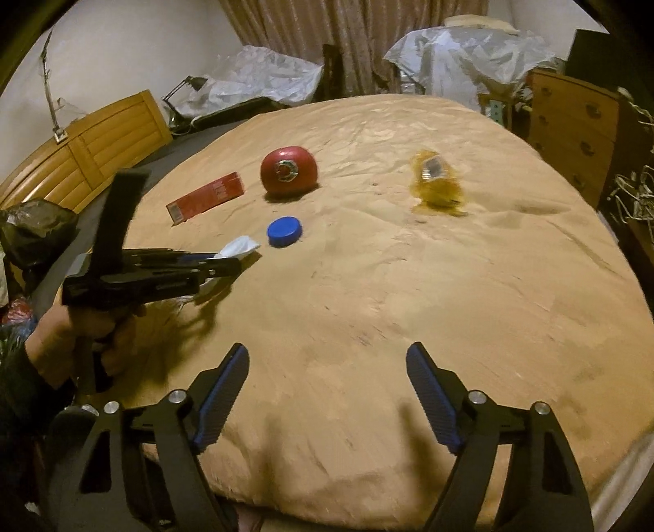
### between pixel (434, 393) and pixel (474, 276) which is further from camera
pixel (474, 276)

### Which has the larger depth value, pixel (264, 411) or pixel (224, 116)?
pixel (224, 116)

### For this image, is pixel (331, 267) less than 90 millimeters away from the camera?
no

### Work out how far pixel (447, 311) is from the camera's viewpoint.
157 millimeters

